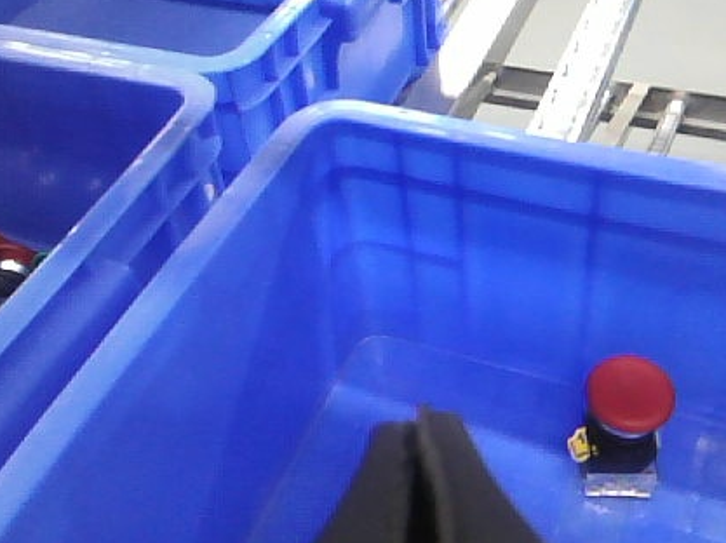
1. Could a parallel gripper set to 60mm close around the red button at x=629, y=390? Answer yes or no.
yes
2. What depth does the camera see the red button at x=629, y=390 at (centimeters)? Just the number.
35.9
